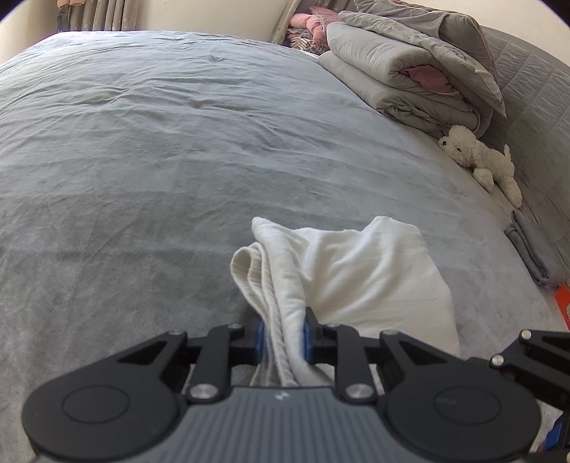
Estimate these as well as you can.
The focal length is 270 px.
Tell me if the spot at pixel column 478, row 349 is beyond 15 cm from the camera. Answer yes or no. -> yes
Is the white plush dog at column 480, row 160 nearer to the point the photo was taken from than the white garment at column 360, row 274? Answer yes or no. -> no
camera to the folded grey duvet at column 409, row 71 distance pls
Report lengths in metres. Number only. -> 0.557
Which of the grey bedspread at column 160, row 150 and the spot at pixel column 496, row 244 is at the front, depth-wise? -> grey bedspread at column 160, row 150
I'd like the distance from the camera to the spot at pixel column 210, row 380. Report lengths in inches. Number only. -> 2.5
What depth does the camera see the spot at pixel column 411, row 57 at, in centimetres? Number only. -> 52.4
